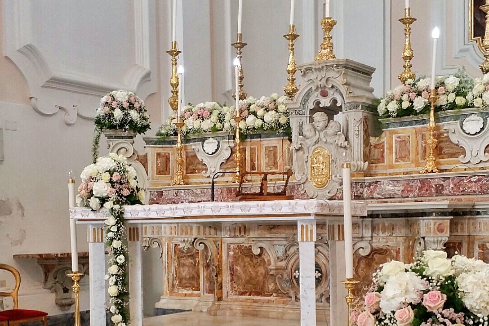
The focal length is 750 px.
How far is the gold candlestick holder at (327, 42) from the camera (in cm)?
619.5
